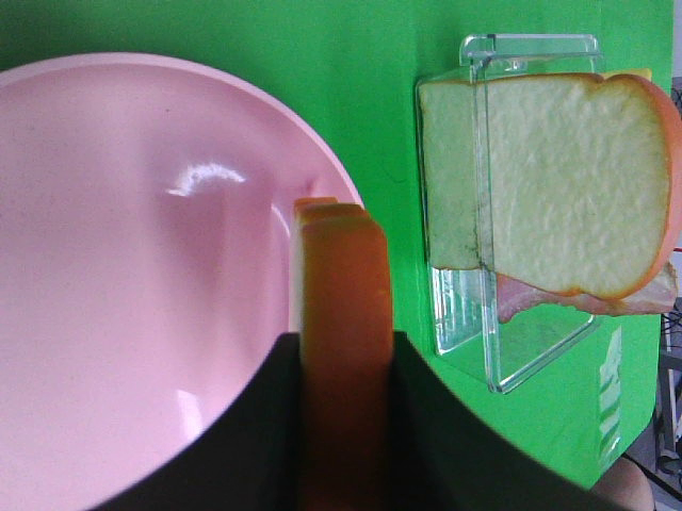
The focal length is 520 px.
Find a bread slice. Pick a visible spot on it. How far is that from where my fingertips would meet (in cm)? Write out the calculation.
Where the fingertips would meet: at (338, 370), depth ~ 12.1 cm
Bread slice: at (586, 146), depth ~ 22.6 cm
Ahead = object depth - fingertip depth = 22.6 - 12.1 = 10.5 cm
Right of the fingertips ~ 10.6 cm
Down from the fingertips ~ -6.8 cm
Straight-line distance = sqrt(ahead**2 + right**2 + down**2) = sqrt(10.5**2 + 10.6**2 + (-6.8)**2) = 16.4 cm
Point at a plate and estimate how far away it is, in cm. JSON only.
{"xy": [155, 172], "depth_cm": 20.3}
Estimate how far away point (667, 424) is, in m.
2.731
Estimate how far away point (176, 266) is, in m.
0.214
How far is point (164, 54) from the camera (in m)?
0.206
